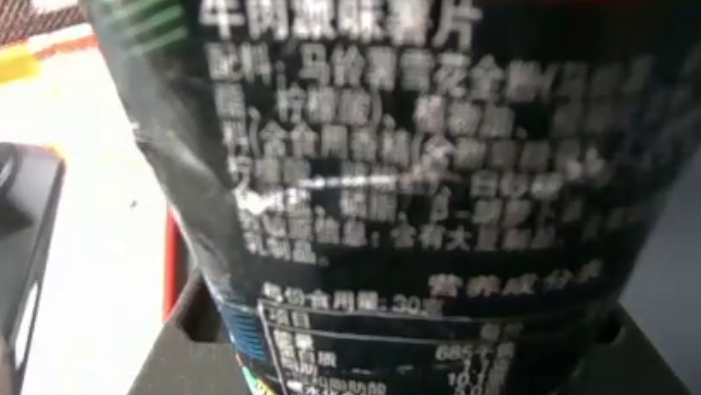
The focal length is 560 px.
Prompt: If I'm looking through this camera, how far away is the point at [28, 268], in cm? Return JSON.
Response: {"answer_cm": 43}

Prompt: For this image, is the camera closer to the point at [18, 229] or not, when compared with the point at [686, 279]? Return JSON.
Response: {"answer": false}

Prompt: How far back from the lens is the point at [648, 313], in cm? Return JSON.
Response: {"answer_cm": 22}

Prompt: camera to the point at [12, 376] distance pls
[cm] Return JSON.
Response: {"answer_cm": 38}

Prompt: please estimate depth for the point at [19, 313]
[cm] Return JSON.
Response: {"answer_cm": 40}

